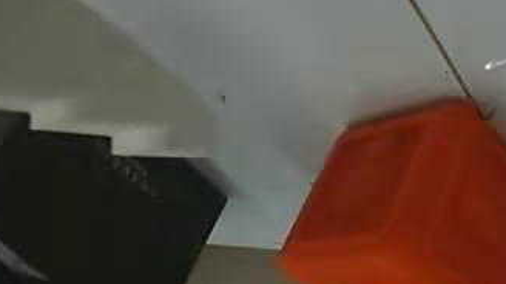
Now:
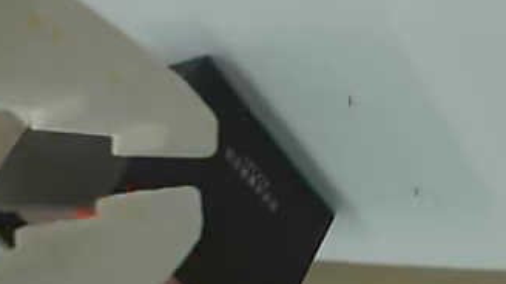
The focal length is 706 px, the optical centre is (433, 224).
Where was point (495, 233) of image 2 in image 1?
hidden
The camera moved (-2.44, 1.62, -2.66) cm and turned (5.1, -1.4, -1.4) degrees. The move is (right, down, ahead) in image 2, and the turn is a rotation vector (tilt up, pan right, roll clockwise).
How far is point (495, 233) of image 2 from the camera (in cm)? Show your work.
Same point in image 1: hidden, so can't triangulate
Depth by eye ≈ 24.9 cm
